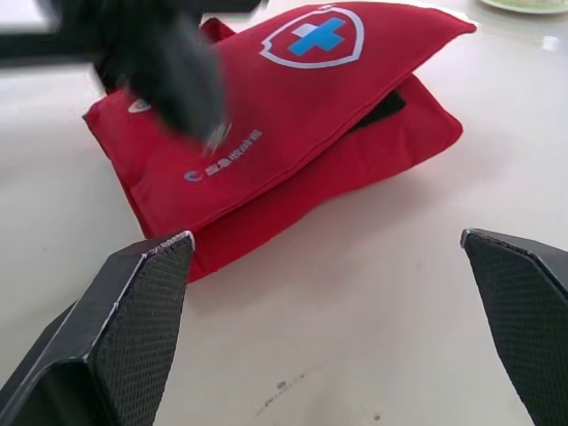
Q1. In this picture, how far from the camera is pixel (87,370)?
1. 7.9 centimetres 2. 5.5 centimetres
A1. 2

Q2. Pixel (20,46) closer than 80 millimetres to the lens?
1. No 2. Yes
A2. 1

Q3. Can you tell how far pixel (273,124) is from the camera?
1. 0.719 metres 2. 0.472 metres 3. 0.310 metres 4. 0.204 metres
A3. 4

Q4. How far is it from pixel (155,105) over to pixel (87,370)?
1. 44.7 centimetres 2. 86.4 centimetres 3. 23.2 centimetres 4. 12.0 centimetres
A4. 4

